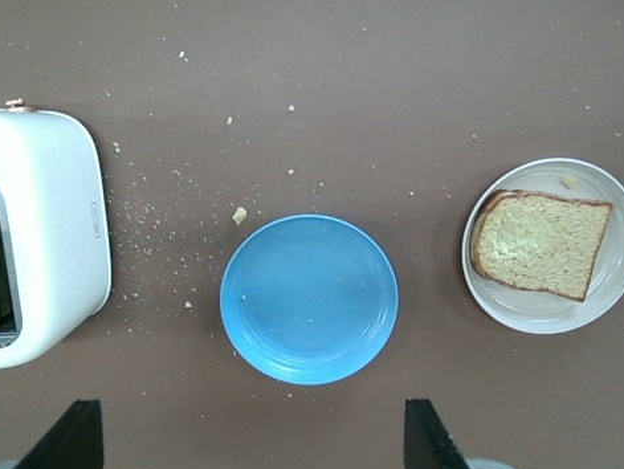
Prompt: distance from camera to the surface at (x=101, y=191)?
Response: Somewhere near 54.7 centimetres.

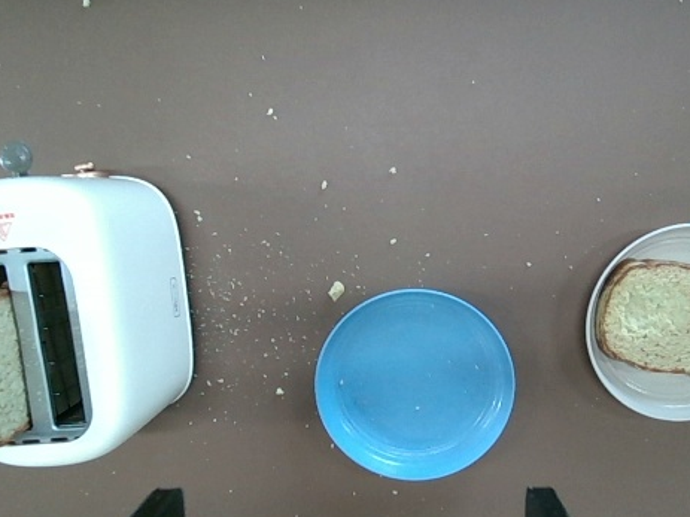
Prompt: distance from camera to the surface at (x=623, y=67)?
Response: Somewhere near 53.3 centimetres.

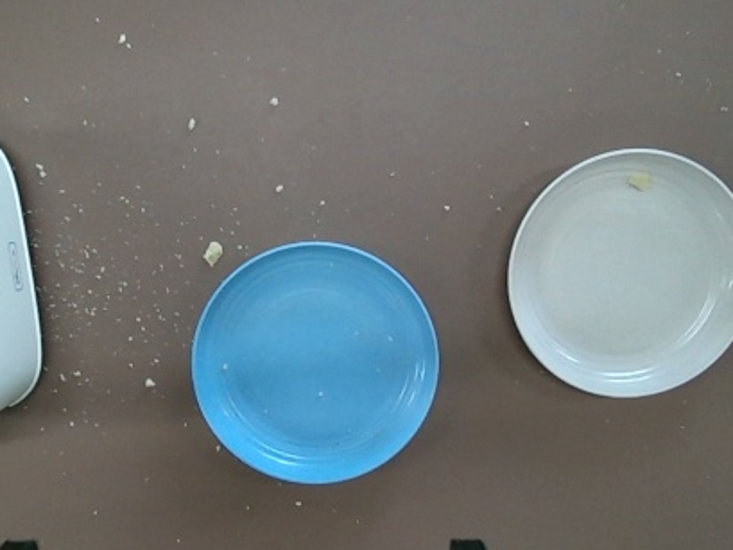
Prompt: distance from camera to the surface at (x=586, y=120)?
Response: Somewhere near 57.8 centimetres.

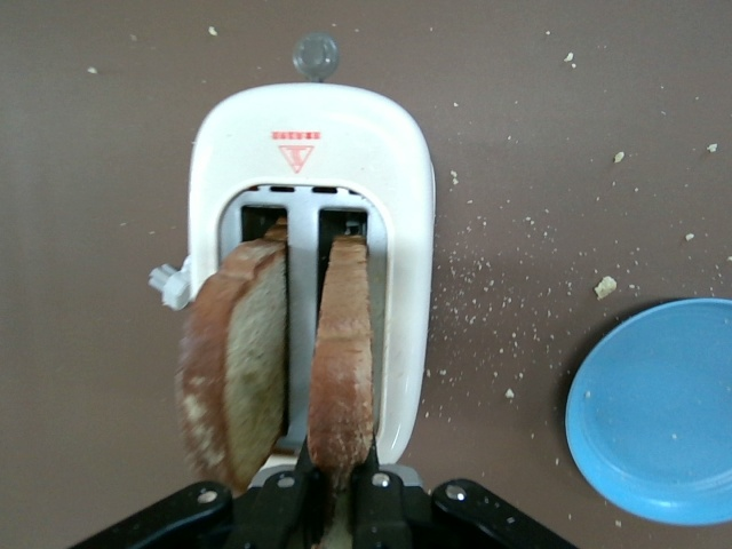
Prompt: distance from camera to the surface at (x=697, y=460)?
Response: Somewhere near 38.1 centimetres.

